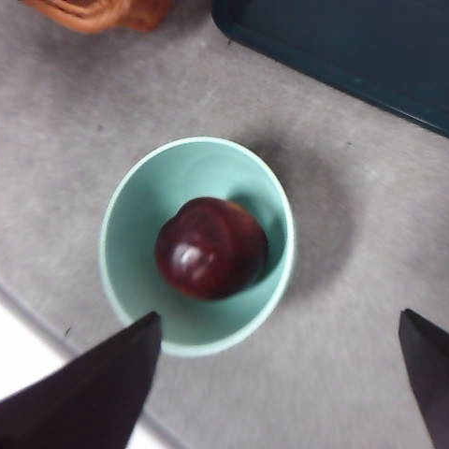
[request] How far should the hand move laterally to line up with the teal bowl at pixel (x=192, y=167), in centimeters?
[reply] left 6
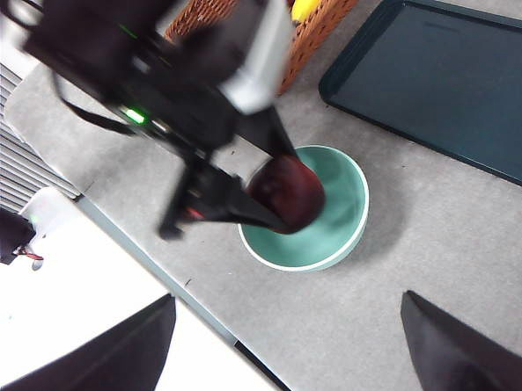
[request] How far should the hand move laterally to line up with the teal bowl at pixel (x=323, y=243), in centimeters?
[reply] right 3
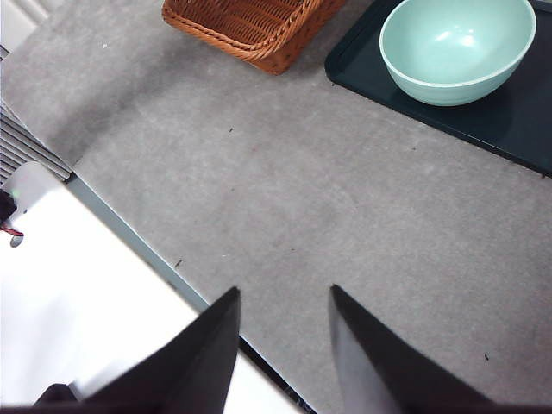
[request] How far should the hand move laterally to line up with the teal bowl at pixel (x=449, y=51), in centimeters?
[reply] right 16
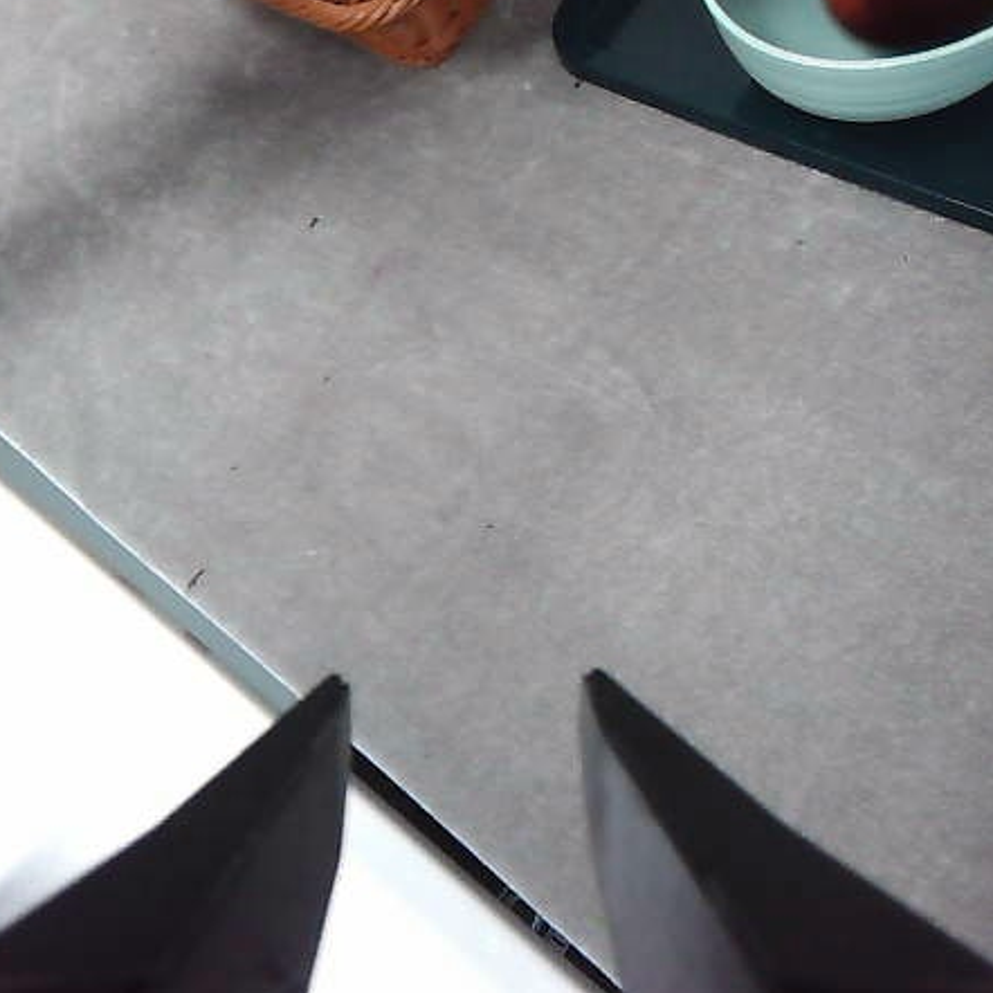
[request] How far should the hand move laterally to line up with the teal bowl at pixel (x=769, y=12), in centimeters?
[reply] right 11
